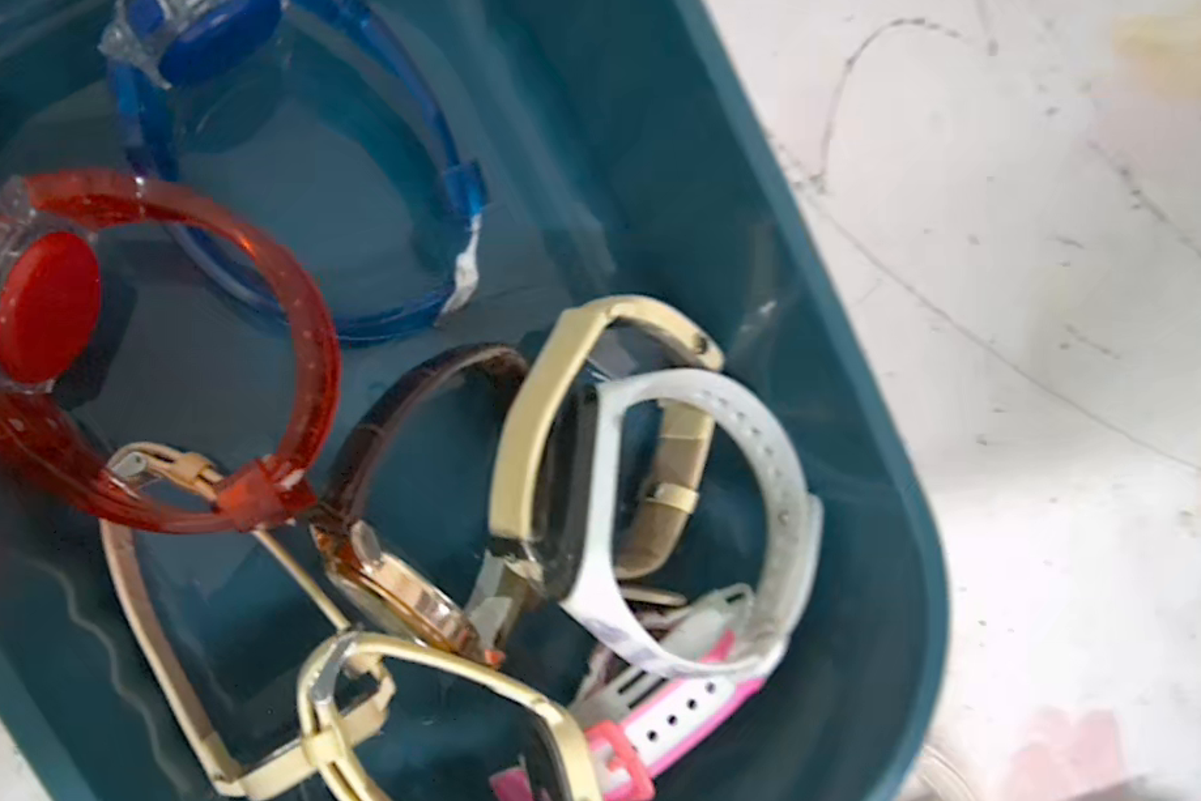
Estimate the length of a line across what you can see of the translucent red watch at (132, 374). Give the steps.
Physical span ≈ 6.1 cm
Edges: (99, 517), (176, 186)
Span in the image = √((176 − 99)² + (517 − 186)²) = 340 px
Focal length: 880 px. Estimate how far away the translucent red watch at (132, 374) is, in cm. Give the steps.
Depth = focal length × physical span / span in the image = 880 × 6.1 / 340 = 15.8 cm
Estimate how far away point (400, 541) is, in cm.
21.9
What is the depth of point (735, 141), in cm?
17.3
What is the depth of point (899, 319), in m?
0.26
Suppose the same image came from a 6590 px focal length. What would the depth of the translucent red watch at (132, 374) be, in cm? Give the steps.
Depth = focal length × physical span / span in the image = 6590 × 6.1 / 340 = 118.2 cm
